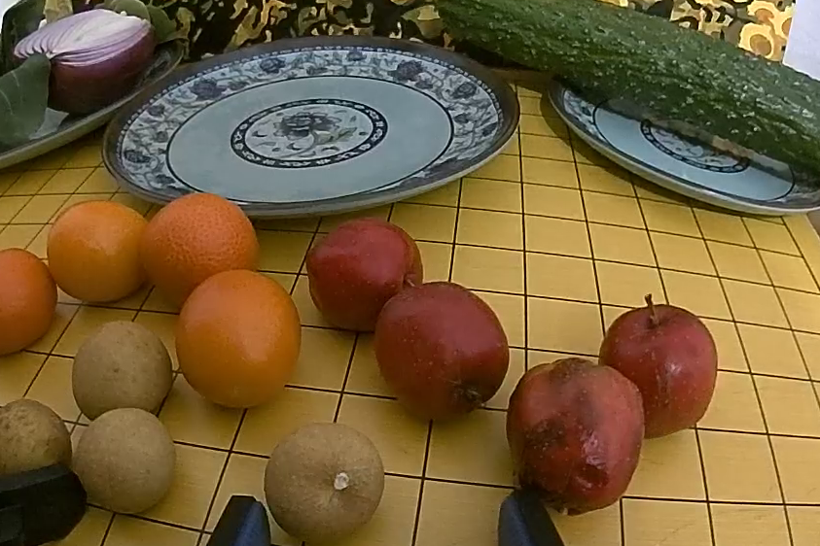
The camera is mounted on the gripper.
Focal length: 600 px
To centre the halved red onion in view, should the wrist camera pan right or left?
left
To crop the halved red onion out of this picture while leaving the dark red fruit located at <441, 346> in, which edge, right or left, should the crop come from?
left
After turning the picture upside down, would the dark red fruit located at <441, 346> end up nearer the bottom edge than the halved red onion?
no
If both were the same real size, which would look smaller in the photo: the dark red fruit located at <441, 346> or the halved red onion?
the halved red onion
